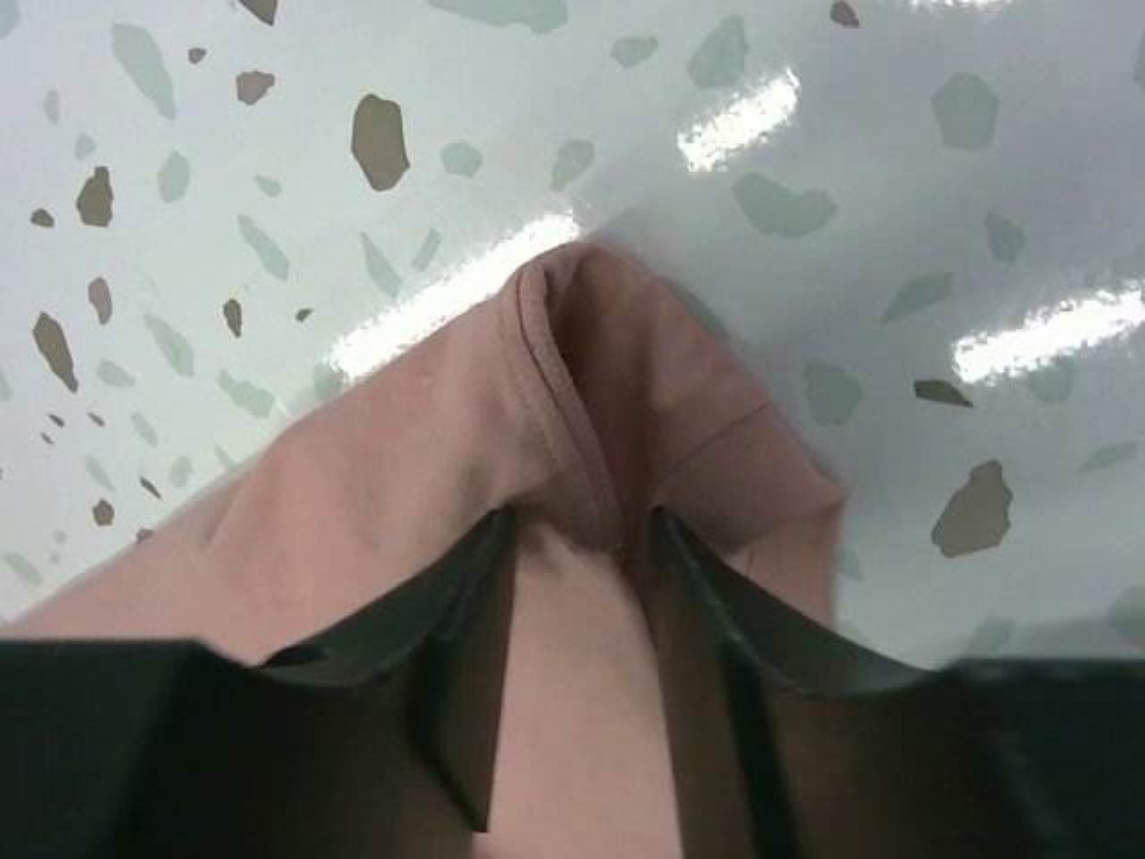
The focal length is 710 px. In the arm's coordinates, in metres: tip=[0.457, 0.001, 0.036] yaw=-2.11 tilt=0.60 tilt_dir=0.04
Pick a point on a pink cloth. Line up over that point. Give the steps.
Pink cloth: at (575, 401)
Going straight down, the gripper lands at: (580, 525)
Gap right in the image ≈ 0.002 m
Gap up in the image ≈ 0.029 m
Image right, in the arm's axes = (cos(yaw), sin(yaw)) = (cos(-2.11), sin(-2.11)) = (-0.513, -0.858)
Image up, in the arm's axes = (-sin(yaw), cos(yaw)) = (0.858, -0.513)
Move = gap right × image right + gap up × image up = 0.002 × (-0.513, -0.858) + 0.029 × (0.858, -0.513) = (0.024, -0.017) m
Goal = tip + move = (0.457, 0.001) + (0.024, -0.017) = (0.481, -0.016) m
Distance to move = √(0.024² + (-0.017)²) = 0.029 m
Already lined up (within 0.02 m)? 0.029 ≥ 0.02, so no
